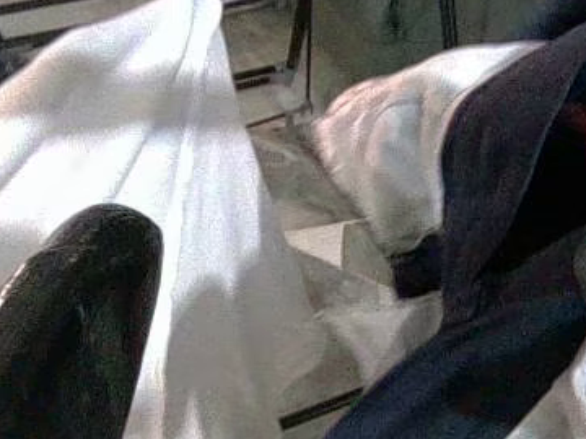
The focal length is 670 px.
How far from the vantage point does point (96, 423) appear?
0.257ft

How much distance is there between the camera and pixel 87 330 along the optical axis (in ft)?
0.243

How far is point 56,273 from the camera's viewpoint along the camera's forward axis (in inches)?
2.87

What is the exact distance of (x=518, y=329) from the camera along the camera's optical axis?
0.426 ft

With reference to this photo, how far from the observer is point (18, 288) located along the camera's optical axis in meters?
0.071

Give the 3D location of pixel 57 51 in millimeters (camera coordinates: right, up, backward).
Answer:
(-62, 45, -177)

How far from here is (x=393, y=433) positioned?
5.95 inches

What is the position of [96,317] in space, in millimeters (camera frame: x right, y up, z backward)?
(-22, -11, -77)

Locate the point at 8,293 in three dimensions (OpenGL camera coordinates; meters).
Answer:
(-0.030, -0.008, -0.071)

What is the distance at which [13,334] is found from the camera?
65 mm

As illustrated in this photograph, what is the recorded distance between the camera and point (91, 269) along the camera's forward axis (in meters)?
0.077

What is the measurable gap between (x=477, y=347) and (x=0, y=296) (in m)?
0.098

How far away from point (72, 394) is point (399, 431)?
0.097 metres

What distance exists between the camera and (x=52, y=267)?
74 mm
